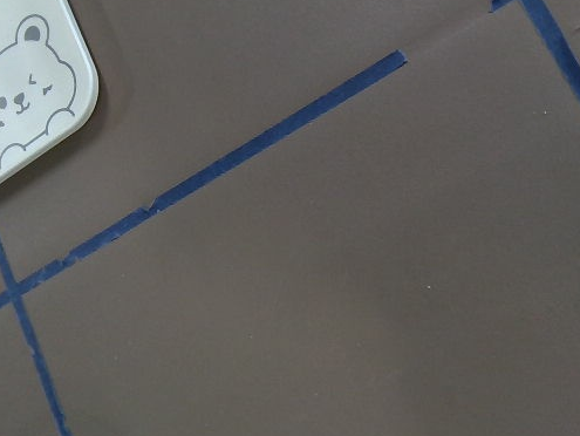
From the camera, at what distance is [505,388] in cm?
28.8

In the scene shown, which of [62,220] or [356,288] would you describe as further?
[62,220]

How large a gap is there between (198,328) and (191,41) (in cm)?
18.9

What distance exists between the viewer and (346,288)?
1.050 feet

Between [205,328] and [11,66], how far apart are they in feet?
0.82

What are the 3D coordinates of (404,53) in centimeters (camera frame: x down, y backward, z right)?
(-9.5, -30.9, 6.6)

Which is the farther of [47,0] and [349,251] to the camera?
[47,0]

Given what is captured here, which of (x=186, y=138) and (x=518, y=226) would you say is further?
(x=186, y=138)

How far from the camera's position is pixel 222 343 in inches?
13.73

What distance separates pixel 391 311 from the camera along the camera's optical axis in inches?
12.21

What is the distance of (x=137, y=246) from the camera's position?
1.221 ft

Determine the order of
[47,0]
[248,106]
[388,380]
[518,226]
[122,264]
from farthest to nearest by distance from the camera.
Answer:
1. [47,0]
2. [122,264]
3. [248,106]
4. [388,380]
5. [518,226]

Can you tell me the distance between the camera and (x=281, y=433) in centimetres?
33.3

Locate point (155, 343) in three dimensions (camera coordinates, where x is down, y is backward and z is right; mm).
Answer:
(84, -366, -89)

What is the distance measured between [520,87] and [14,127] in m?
0.35

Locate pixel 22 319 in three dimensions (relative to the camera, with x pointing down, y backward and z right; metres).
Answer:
(0.074, -0.407, -0.196)

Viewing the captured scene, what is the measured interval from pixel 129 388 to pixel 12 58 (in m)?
0.26

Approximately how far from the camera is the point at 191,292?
0.36 metres

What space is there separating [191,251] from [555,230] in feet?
0.72

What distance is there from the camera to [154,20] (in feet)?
1.22

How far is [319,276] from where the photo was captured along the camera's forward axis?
0.33 meters

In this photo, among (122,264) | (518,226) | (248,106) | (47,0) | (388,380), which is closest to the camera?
(518,226)

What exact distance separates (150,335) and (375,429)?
0.16 meters
